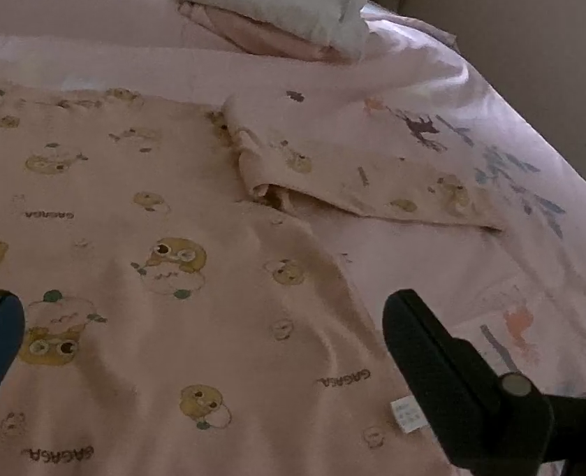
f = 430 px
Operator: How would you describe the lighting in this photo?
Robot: Dim and soft
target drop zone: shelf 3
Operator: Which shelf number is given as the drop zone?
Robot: Shelf 3
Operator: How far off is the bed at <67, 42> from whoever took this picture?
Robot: ~0.418 meters
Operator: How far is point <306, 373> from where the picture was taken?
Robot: ~0.215 meters
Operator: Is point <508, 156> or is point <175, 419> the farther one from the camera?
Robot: point <508, 156>
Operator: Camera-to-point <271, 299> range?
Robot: ~0.244 meters
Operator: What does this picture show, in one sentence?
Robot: A peach cloth printed with cartoon characters lies with a folded-over edge on a pale patterned sheet, with dark gripper parts at the edge of the view.
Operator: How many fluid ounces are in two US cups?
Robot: 16 fluid ounces
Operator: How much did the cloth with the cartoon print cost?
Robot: I can't tell its price from the photo.
